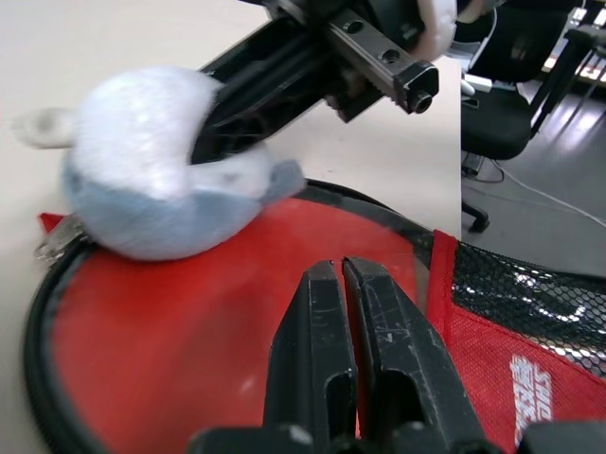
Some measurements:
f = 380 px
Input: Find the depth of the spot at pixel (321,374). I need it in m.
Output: That's 0.058 m.
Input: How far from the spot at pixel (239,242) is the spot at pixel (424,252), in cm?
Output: roughly 9.0 cm
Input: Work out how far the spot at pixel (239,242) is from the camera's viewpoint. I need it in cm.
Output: The depth is 17.7 cm.
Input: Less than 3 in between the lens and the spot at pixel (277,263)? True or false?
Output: false
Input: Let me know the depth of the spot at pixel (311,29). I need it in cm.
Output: Around 13.3 cm.
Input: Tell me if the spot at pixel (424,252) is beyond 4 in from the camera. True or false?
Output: true
